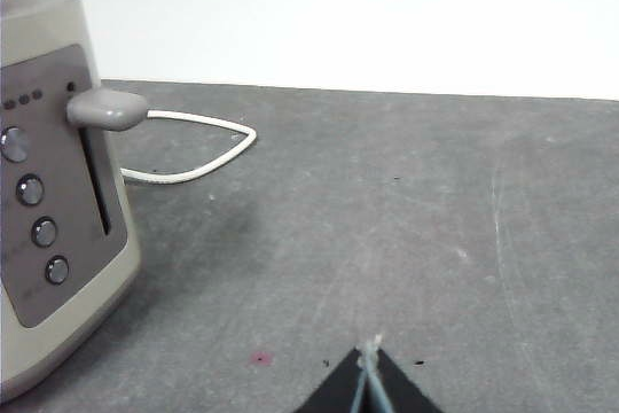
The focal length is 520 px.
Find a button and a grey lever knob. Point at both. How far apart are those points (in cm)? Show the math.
Button: at (14, 139), depth ≈ 20.9 cm
Grey lever knob: at (103, 109), depth ≈ 23.1 cm
Difference in the image plane ≈ 3.1 cm
Depth difference = 23.1 − 20.9 = 2.2 cm
Straight-line distance = √(difference in the image plane² + depth difference²) = √(3.1² + 2.2²) = 3.8 cm
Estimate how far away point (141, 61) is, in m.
0.70
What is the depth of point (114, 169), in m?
0.28
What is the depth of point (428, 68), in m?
0.70
